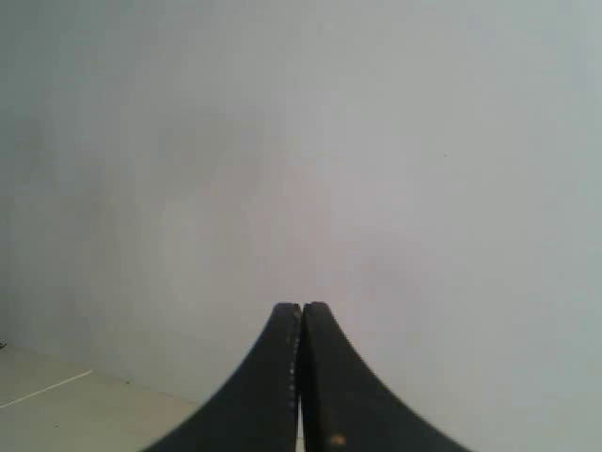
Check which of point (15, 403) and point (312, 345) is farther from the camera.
point (15, 403)
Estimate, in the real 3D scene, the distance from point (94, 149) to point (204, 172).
30.6cm
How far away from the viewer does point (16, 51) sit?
110.8cm
